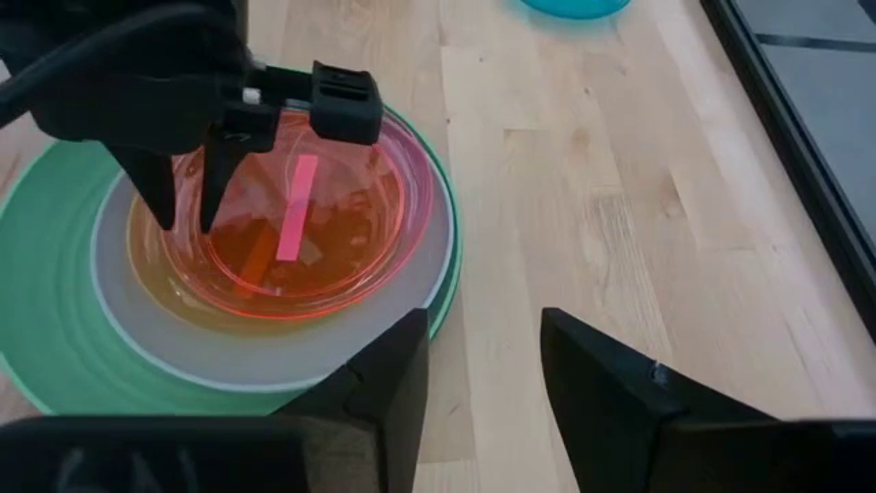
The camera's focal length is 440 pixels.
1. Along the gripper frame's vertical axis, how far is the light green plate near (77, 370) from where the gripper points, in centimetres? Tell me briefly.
It's 8.2 cm down.
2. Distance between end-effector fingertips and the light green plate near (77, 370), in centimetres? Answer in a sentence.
The separation between the fingertips and the light green plate near (77, 370) measures 23.3 cm.
